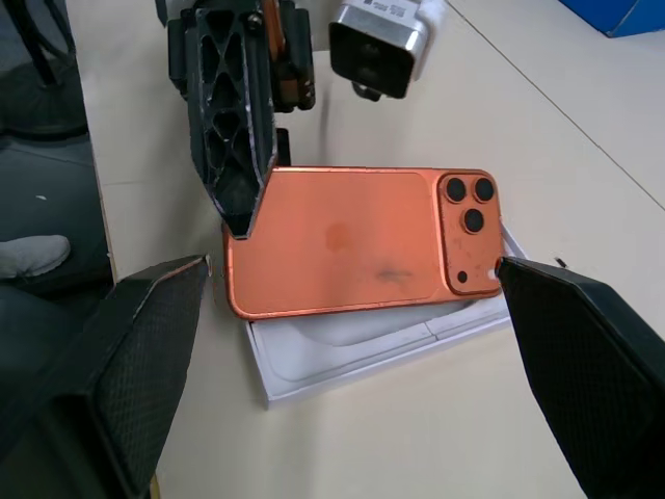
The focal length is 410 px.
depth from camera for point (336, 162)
About 0.302 m.
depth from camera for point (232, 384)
About 0.207 m.
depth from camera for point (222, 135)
About 0.119 m.
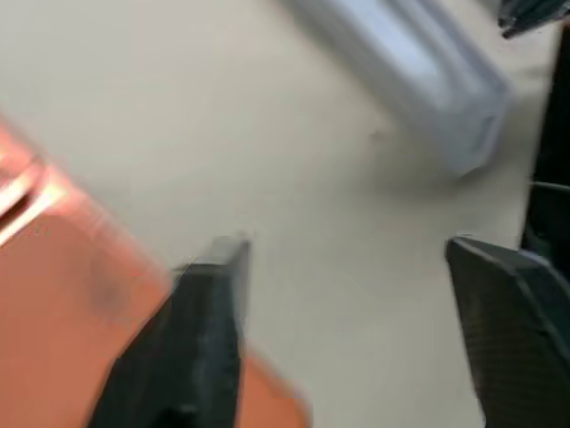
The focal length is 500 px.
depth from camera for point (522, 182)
About 0.301 m.
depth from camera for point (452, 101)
About 0.280 m.
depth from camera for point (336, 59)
About 0.246 m.
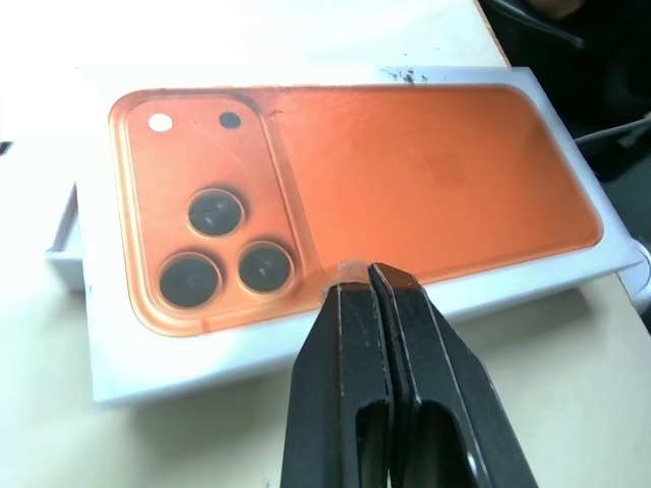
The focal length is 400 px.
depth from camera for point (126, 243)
About 0.106 m.
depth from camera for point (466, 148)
About 0.149 m.
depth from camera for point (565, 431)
About 0.145 m.
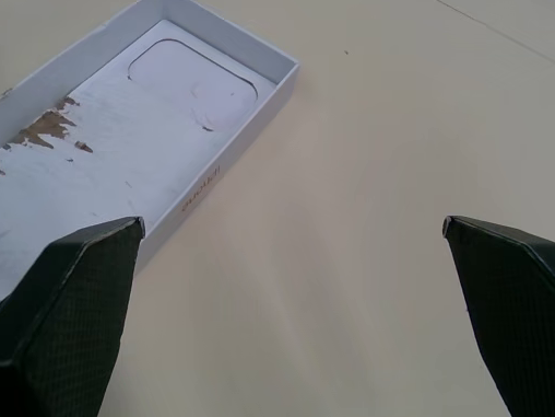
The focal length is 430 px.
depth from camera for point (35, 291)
About 0.061 m.
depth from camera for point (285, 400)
About 0.177 m.
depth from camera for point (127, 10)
About 0.239 m.
